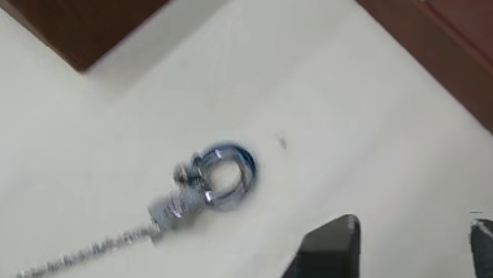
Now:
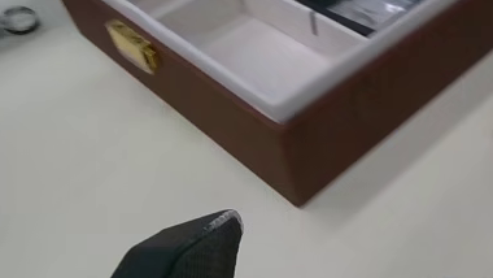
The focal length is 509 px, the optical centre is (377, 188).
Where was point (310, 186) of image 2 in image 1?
[82, 45]
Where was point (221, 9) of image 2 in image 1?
out of view
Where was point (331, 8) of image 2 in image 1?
out of view
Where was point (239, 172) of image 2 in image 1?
[20, 38]
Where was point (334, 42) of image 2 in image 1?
out of view
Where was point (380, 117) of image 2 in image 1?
out of view
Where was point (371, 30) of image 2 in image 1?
out of view
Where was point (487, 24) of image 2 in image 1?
out of view
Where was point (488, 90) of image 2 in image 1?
out of view
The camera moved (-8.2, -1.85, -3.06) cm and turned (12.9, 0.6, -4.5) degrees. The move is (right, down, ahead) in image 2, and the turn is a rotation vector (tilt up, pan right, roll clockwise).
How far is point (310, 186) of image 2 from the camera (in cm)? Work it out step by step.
Match in image 1: (82, 45)
Lens distortion: small
Corrected for the turn = (82, 45) rotated by (-12.9, -0.6, 4.5) degrees = (94, 141)
Disparity in x = 94 - 310 = -216 px
Pixels from centre = 94 - 377 = -283 px
Depth = (focal length * move right - pixels from centre * move ahead) / disparity = (509 * (-8.2) - (-283) * (-3.06)) / (-216) = (-4173.8 - 865.98) / (-216) = -5039.78 / (-216) = 23.3 cm
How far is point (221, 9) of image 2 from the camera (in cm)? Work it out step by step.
Match in image 1: out of view, so can't triangulate
Estimated depth: about 31.6 cm
